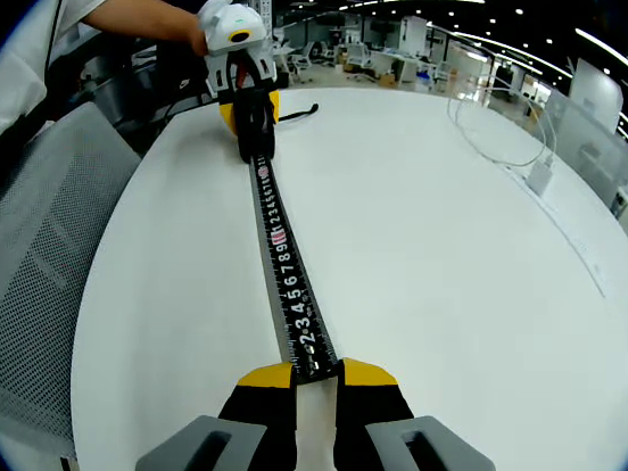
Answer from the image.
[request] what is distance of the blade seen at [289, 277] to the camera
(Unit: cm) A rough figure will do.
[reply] 16 centimeters.
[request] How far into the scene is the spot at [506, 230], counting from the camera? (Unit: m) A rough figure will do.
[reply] 0.20 meters.
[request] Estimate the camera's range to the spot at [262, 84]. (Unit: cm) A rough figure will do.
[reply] 28 centimeters.
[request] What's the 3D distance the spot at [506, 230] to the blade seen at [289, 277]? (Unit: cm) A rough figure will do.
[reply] 24 centimeters.
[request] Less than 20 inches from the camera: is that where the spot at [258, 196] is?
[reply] Yes.
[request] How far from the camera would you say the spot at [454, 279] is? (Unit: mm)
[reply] 165 millimeters.
